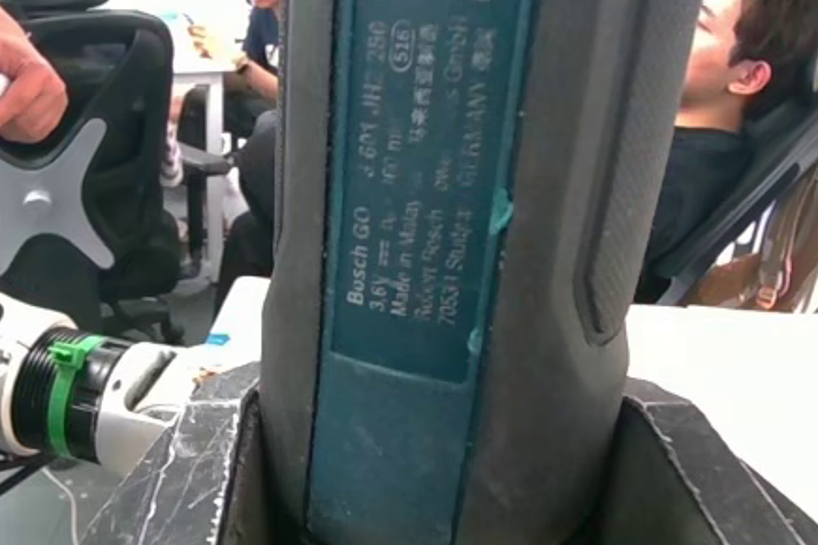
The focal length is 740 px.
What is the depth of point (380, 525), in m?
0.071
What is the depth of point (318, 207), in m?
0.063
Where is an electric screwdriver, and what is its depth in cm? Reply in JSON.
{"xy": [491, 25], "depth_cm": 5.6}
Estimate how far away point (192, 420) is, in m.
0.075
